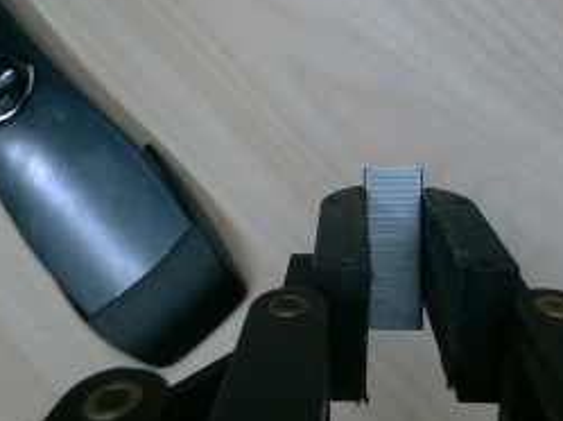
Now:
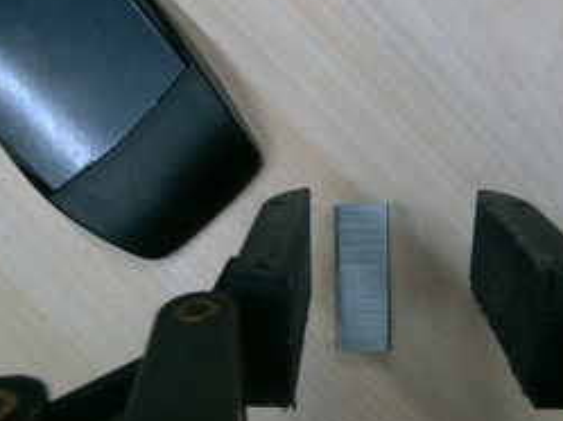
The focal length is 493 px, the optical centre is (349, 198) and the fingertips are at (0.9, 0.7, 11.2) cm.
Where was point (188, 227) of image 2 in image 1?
[188, 342]
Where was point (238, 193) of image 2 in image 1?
[227, 315]
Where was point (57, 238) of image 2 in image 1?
[87, 349]
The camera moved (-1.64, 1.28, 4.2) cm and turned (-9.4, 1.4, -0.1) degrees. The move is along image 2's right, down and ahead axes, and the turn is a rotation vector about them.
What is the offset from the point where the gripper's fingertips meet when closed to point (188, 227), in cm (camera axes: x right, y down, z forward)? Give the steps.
Match in image 1: (188, 342)
Lens distortion: small
Without the rotation = (188, 342) rotated by (9.4, -1.4, 0.1) degrees = (180, 258)
Shift in y = 258 - 227 = 31 px
Pixels from centre = 258 - 198 = 60 px
Depth = (focal length × move down - pixels from centre × move ahead) / shift = (493 × 1.28 - 60 × 4.2) / 31 = (631.04 - 252) / 31 = 379.04 / 31 = 12.2 cm
Right of the camera = (x - centre x) × depth / focal length = (188 - 349) × 12.2 / 493 = -4.0 cm
Down from the camera = (y - centre y) × depth / focal length = (227 - 198) × 12.2 / 493 = 0.7 cm
Offset = (right, down, depth) - fingertips = (-4.0, 0.7, 12.2) - (0.9, 0.7, 11.2) = (-4.9, 0.0, 1.0) cm
Between the fingers? maybe
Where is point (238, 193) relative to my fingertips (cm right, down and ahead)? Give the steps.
Match in image 1: (227, 315)
Lens distortion: small
Without the rotation = (227, 315) rotated by (9.4, -1.4, 0.1) degrees = (217, 232)
Shift in y = 232 - 193 = 39 px
Pixels from centre = 232 - 198 = 34 px
Depth = (focal length × move down - pixels from centre × move ahead) / shift = (493 × 1.28 - 34 × 4.2) / 39 = (631.04 - 142.8) / 39 = 488.24 / 39 = 12.5 cm
Right of the camera = (x - centre x) × depth / focal length = (238 - 349) × 12.5 / 493 = -2.8 cm
Down from the camera = (y - centre y) × depth / focal length = (193 - 198) × 12.5 / 493 = -0.1 cm
Offset = (right, down, depth) - fingertips = (-2.8, -0.1, 12.5) - (0.9, 0.7, 11.2) = (-3.7, -0.8, 1.3) cm
Between the fingers? maybe
